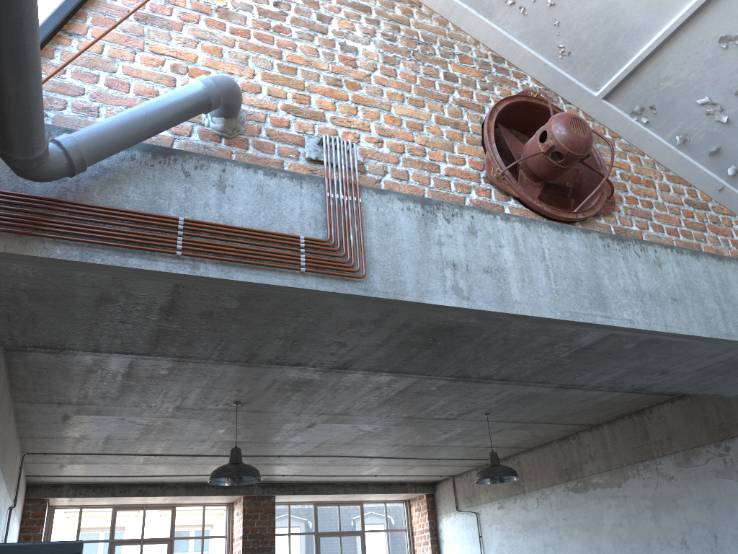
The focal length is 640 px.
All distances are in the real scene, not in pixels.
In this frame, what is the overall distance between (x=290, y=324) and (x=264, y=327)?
5.7 inches

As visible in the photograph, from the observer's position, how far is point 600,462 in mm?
8290

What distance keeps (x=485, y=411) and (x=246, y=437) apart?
9.37ft

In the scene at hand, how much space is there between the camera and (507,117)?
4.62m

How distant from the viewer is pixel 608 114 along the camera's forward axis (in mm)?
4754

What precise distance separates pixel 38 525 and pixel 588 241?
8.94 meters

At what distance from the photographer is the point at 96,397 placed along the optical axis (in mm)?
5869

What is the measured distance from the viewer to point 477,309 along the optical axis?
3.42 m

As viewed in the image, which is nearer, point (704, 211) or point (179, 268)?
point (179, 268)

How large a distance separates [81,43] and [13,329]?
4.87 feet

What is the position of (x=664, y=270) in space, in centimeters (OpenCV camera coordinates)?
(195, -5, 421)

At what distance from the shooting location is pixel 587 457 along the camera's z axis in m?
8.51

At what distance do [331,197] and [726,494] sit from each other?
581cm

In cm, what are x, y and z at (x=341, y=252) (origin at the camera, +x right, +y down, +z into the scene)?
(-14, -12, 321)

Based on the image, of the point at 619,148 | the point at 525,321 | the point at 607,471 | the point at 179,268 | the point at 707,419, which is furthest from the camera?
the point at 607,471

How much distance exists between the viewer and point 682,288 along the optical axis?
4.20 meters

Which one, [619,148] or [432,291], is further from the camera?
[619,148]

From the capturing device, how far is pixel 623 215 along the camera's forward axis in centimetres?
446

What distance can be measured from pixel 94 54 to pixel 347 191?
57.5 inches

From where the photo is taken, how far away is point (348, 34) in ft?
13.5

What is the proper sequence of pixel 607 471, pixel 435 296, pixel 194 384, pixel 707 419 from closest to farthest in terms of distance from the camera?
pixel 435 296 → pixel 194 384 → pixel 707 419 → pixel 607 471

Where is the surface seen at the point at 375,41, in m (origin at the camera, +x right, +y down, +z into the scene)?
(0.04, -1.54, 4.19)

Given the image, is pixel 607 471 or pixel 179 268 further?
pixel 607 471
